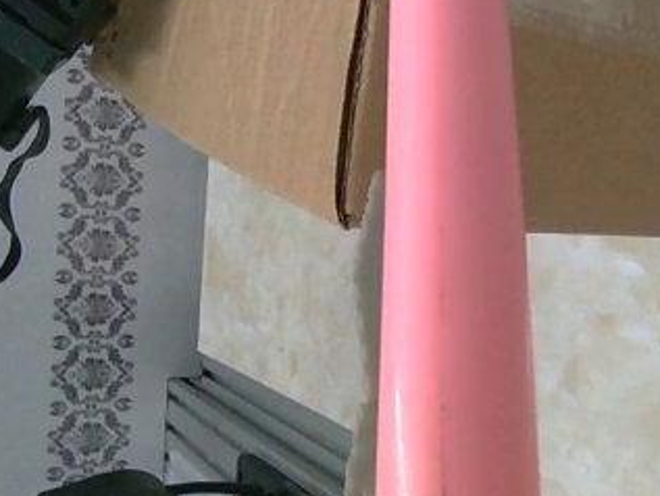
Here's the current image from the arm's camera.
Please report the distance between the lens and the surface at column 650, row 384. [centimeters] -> Roughly 27.7cm
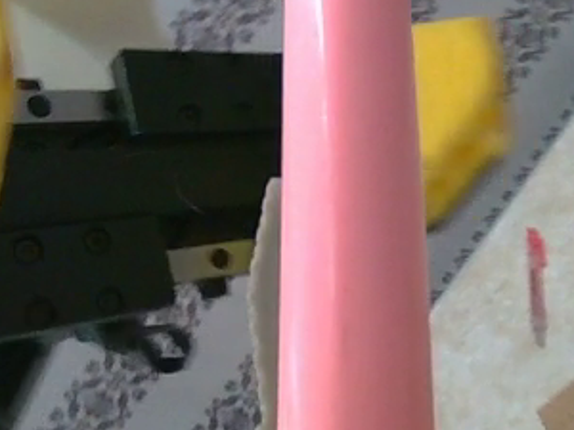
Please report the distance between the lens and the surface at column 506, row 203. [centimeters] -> Roughly 87.1cm
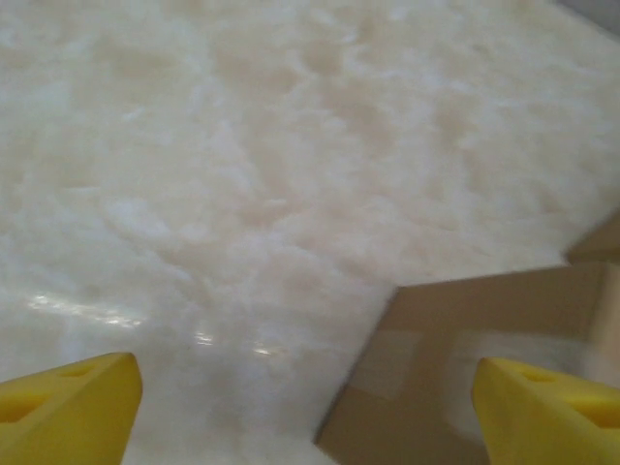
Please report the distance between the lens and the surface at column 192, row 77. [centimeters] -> Roughly 28.5cm
